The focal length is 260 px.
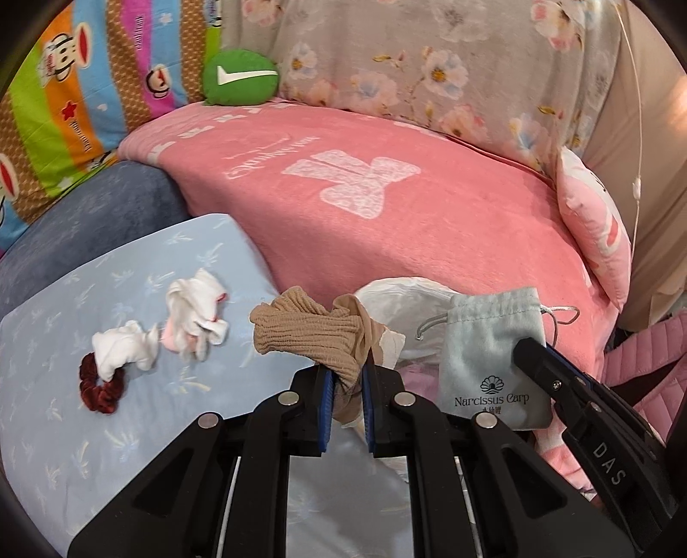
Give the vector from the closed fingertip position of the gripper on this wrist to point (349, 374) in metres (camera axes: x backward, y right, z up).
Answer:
(0.030, 0.000, -0.002)

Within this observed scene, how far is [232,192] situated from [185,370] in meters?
0.343

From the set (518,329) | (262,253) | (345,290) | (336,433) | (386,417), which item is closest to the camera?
(386,417)

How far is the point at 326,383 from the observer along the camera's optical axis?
0.088 meters

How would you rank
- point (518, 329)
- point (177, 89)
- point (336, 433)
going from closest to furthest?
point (518, 329) → point (336, 433) → point (177, 89)

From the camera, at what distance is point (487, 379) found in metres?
0.144

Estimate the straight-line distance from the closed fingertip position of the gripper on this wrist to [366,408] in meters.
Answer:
0.054

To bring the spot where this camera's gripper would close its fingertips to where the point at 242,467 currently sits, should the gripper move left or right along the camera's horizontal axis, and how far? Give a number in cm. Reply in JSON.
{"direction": "left", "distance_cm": 2.5}

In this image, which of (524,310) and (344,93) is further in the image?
(344,93)

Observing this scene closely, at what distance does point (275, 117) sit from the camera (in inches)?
28.71

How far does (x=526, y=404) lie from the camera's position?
124 mm

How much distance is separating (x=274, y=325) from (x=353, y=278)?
0.315 meters

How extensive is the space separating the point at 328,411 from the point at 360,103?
1059mm

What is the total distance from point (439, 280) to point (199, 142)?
2.245 feet

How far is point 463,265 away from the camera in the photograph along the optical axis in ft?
1.187

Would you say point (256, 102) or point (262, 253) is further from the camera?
point (256, 102)

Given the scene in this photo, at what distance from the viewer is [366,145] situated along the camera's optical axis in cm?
61.4

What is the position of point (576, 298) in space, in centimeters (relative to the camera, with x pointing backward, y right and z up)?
(-35.2, 41.6, -3.3)

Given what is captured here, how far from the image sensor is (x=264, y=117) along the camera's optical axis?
0.732 meters

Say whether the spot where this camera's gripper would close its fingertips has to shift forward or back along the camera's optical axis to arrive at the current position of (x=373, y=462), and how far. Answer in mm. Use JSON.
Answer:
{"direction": "forward", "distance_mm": 80}

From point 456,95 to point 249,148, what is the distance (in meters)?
0.667

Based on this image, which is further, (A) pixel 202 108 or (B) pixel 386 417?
(A) pixel 202 108

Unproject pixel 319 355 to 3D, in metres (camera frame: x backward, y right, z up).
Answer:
(-0.100, -0.012, -0.029)

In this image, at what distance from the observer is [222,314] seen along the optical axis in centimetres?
30.1

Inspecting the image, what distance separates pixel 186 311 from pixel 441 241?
1.204 feet

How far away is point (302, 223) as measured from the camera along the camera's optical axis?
411 millimetres

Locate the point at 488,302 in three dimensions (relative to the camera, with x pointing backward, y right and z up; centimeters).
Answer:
(-15.5, 9.0, -1.4)
